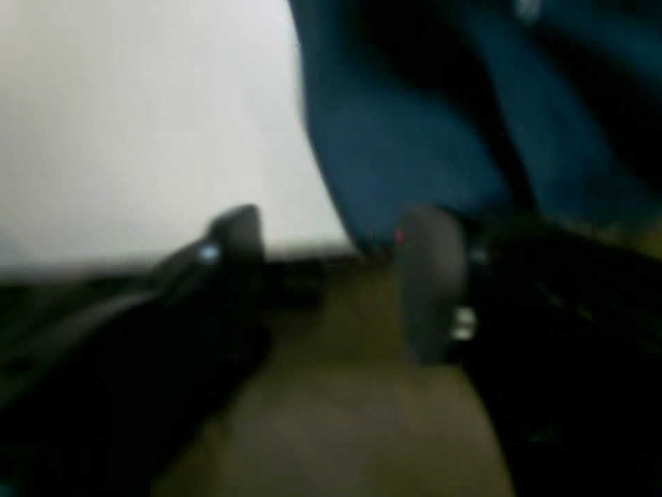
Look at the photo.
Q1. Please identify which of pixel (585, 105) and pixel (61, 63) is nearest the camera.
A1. pixel (585, 105)

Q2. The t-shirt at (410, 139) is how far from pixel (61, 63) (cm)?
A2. 15.6 cm

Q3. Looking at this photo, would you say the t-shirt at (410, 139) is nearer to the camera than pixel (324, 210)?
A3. yes

